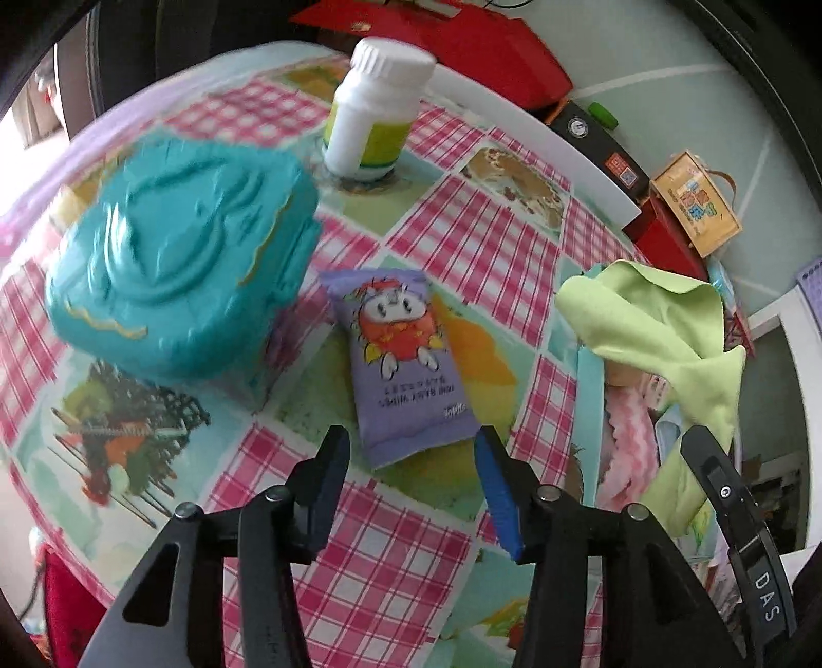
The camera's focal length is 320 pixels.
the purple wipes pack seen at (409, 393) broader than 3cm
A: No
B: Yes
B
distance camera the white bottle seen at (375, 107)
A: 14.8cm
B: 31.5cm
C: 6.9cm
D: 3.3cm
A
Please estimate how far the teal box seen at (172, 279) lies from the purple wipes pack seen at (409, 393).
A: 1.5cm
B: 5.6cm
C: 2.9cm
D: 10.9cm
D
